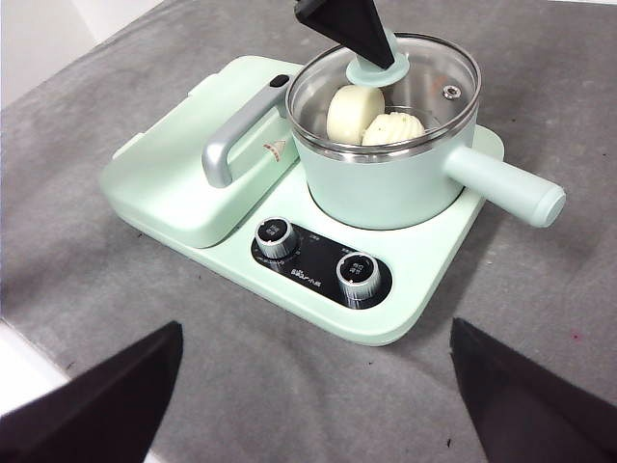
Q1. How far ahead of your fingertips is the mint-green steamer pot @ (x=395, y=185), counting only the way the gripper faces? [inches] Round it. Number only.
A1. 9

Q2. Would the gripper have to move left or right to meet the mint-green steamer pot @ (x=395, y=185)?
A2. right

